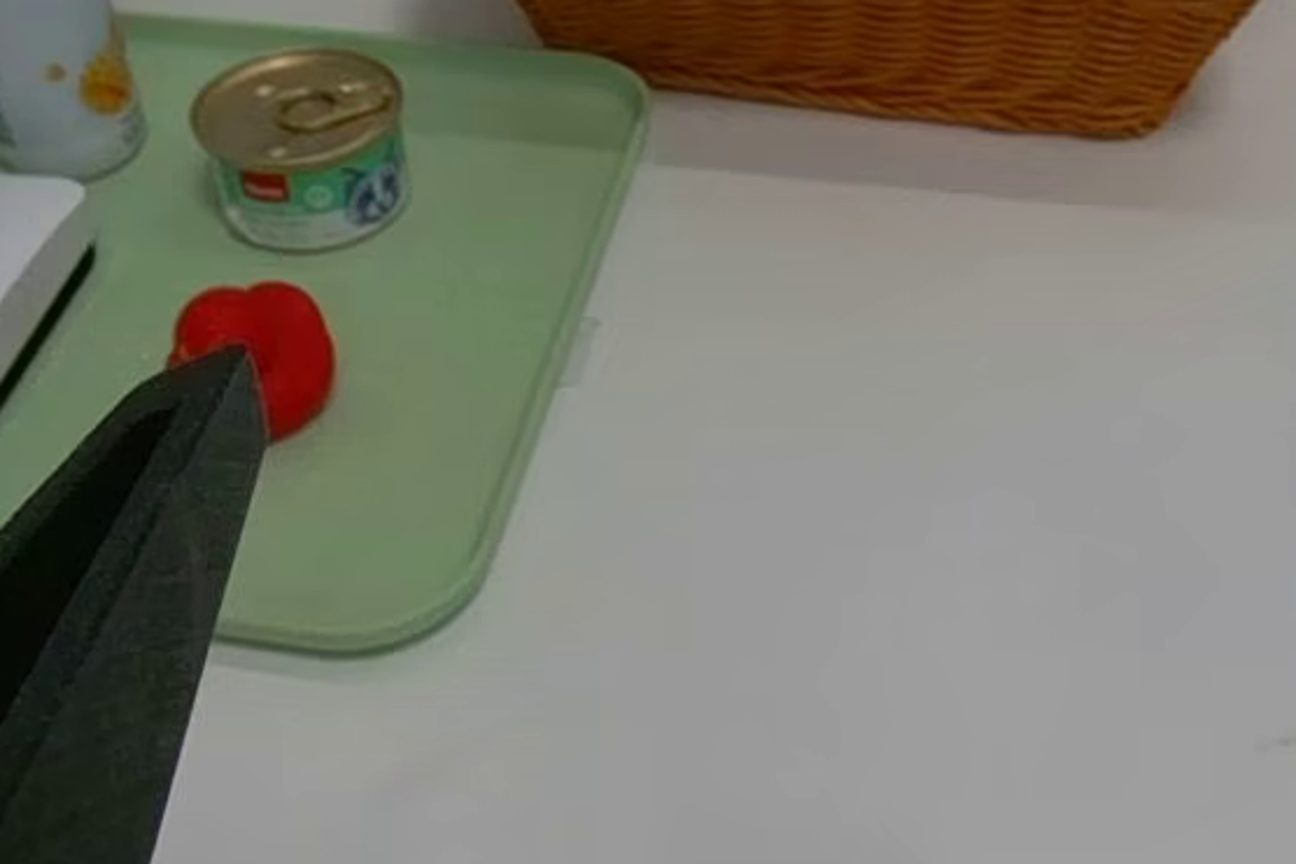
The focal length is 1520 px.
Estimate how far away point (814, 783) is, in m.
0.340
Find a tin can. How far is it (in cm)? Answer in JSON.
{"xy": [292, 117], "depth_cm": 46.6}
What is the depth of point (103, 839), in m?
0.088
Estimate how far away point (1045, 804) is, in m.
0.336
